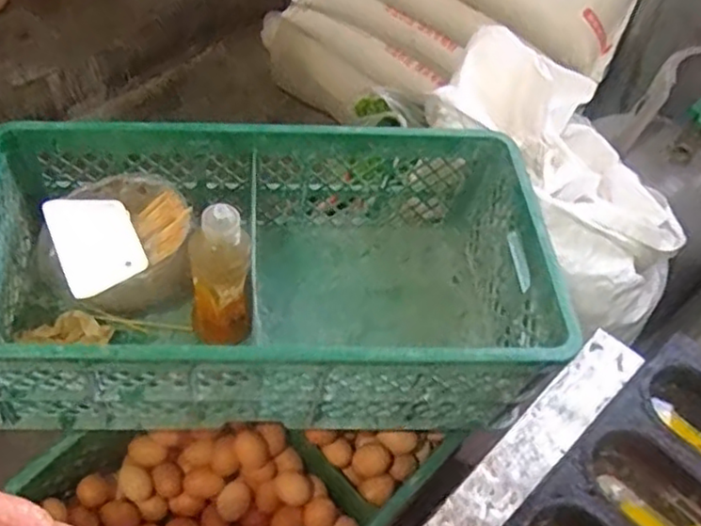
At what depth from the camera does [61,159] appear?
821mm

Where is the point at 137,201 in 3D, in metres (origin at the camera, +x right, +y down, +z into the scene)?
(-0.274, -0.079, 0.838)

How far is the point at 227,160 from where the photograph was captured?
860 millimetres

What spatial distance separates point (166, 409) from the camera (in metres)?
0.748

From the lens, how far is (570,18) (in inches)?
55.21

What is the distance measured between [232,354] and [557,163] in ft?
1.748

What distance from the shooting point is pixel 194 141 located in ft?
2.707

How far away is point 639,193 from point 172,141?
685mm

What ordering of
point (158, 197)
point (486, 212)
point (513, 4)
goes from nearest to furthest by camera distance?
point (158, 197) → point (486, 212) → point (513, 4)

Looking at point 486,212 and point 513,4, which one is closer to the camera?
point 486,212

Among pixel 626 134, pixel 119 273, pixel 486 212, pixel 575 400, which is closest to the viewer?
pixel 575 400

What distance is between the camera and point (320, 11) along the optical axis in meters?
1.790

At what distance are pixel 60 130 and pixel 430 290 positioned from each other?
525mm

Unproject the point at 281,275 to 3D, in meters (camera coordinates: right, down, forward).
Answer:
(-0.096, 0.017, 0.917)

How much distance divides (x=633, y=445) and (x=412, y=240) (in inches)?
18.02

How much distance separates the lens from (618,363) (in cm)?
70.6

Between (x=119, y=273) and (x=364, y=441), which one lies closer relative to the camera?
(x=119, y=273)

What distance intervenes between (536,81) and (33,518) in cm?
84.8

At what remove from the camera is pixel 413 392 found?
0.761 metres

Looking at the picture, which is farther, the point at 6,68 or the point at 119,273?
the point at 6,68

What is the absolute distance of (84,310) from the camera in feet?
2.599

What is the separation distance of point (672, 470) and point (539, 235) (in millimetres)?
278

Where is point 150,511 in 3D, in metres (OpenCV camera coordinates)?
(-0.262, 0.326, 0.847)
